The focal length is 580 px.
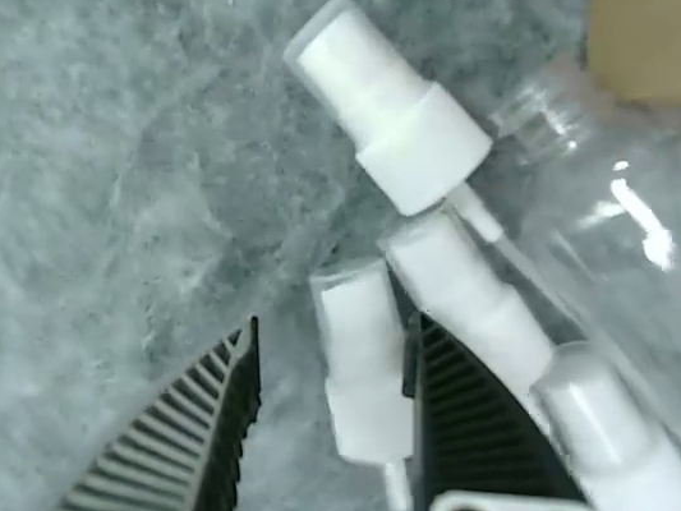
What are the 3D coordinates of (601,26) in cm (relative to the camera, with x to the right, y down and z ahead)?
(4.8, -4.2, 10.9)

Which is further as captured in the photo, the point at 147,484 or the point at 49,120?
the point at 49,120

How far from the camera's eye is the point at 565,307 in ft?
0.439

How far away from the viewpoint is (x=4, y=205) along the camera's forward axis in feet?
0.430

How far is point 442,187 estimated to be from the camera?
0.117m

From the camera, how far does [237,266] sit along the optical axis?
0.134 m

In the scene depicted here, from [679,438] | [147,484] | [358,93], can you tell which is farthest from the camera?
[679,438]

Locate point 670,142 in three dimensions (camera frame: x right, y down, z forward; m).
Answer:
(0.071, -0.024, 0.128)

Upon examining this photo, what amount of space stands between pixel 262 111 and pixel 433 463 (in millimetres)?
84

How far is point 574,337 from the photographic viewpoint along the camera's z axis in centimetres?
13.9

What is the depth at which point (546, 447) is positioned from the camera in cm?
9.0

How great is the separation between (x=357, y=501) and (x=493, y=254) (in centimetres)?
7.0

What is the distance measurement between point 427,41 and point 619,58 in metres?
0.042

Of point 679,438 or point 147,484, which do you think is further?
point 679,438

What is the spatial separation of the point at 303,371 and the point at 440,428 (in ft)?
0.159

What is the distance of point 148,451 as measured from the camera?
0.299 ft

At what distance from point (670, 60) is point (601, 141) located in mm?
35

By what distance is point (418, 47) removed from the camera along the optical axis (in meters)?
0.132

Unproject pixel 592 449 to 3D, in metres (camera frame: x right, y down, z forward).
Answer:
(0.056, 0.043, 0.129)

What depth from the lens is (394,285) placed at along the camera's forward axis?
13.5 cm

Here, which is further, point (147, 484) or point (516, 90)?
point (516, 90)

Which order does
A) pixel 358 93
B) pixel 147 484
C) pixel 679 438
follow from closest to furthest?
pixel 147 484 → pixel 358 93 → pixel 679 438
